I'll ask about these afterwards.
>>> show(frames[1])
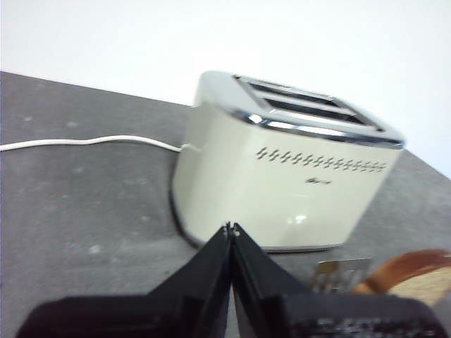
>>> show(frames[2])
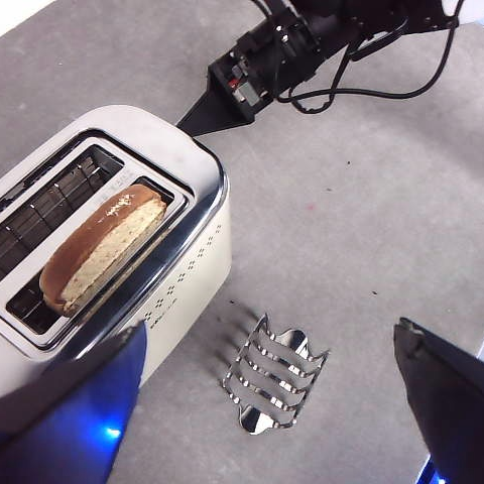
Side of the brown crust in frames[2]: left.
